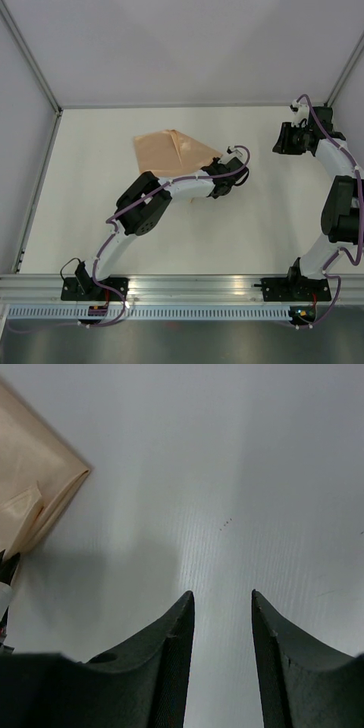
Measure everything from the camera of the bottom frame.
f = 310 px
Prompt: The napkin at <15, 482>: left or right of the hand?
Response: left

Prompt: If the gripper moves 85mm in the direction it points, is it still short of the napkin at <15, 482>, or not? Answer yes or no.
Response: yes

